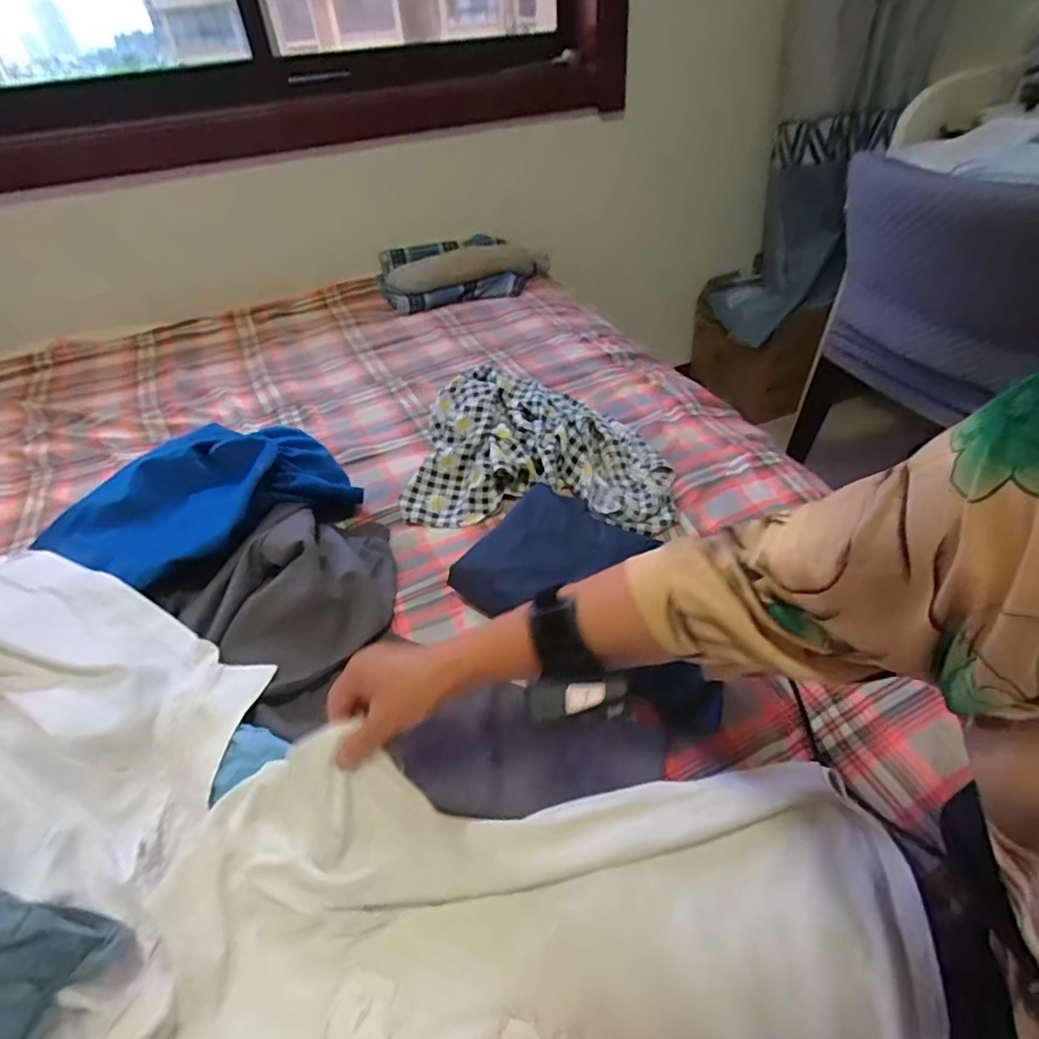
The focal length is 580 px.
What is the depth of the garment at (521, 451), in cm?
81.7
